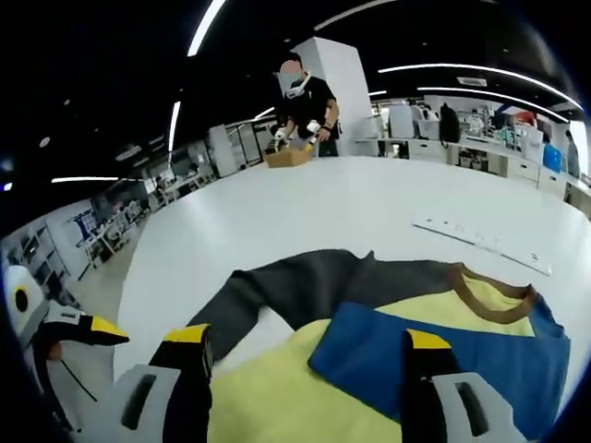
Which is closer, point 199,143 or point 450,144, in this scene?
point 450,144

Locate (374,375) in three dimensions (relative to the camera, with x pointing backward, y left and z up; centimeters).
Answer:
(-12.8, -5.9, -11.3)

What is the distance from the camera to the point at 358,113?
7.683 feet

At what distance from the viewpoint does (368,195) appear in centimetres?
47.8

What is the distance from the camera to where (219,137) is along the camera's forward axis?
4491 millimetres

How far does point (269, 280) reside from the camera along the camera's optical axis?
24.9 cm

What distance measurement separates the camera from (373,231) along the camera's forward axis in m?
0.328

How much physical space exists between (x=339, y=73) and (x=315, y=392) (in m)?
3.118

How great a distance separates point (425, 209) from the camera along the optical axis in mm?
353

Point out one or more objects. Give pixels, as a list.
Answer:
- blue panel (494,369)
- white strip (480,245)

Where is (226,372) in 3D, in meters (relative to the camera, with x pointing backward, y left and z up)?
(-0.157, 0.079, -0.136)

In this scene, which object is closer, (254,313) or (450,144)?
(254,313)

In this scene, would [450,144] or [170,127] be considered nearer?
[450,144]

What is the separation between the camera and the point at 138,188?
3868 mm

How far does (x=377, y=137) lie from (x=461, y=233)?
224.9 cm

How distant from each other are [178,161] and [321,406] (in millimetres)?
5814

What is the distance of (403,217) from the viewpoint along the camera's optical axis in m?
0.347

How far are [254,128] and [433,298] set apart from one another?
5987 mm
